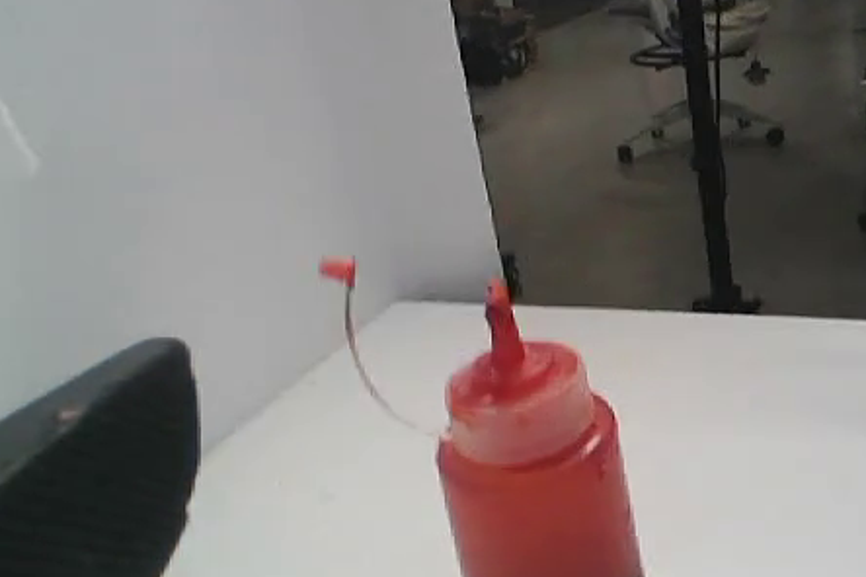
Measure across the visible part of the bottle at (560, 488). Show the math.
True size ≈ 6.6 cm
Edges: (448, 508), (625, 477)
Size in the image = √((625 − 448)² + (508 − 477)²) = 180 px
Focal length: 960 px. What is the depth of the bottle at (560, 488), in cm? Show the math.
Distance from the camera = focal length × true size ÷ size in the image = 960 × 6.6 ÷ 180 = 35.2 cm
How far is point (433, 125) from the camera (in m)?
0.857
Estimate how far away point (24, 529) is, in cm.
7.8
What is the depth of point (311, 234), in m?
0.784
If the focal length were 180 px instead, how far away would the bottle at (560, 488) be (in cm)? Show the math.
Distance from the camera = focal length × true size ÷ size in the image = 180 × 6.6 ÷ 180 = 6.6 cm
